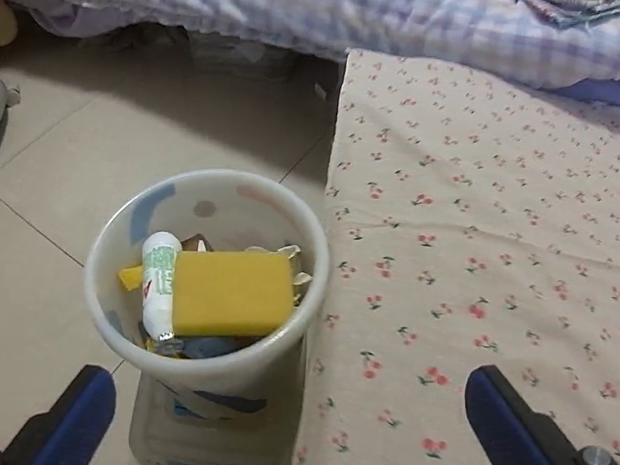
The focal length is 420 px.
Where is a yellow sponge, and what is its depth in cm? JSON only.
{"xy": [224, 293], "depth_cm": 28.9}
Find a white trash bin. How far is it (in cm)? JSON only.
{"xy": [239, 210], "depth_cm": 38.1}
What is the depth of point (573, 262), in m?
0.30
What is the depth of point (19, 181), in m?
0.77
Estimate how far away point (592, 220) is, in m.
0.34
